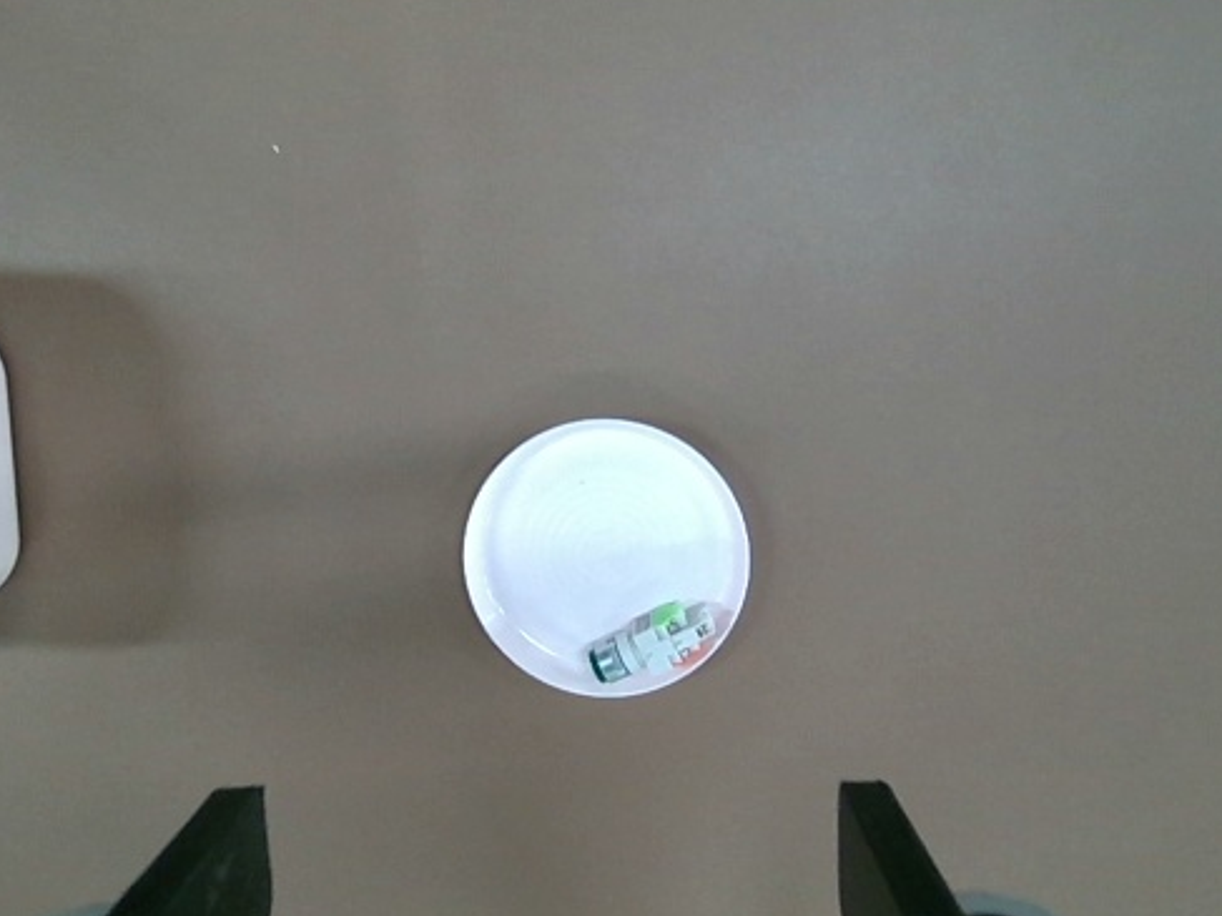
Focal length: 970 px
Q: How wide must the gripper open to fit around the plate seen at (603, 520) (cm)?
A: 18.4 centimeters
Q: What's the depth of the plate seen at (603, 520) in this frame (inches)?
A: 25.0 inches
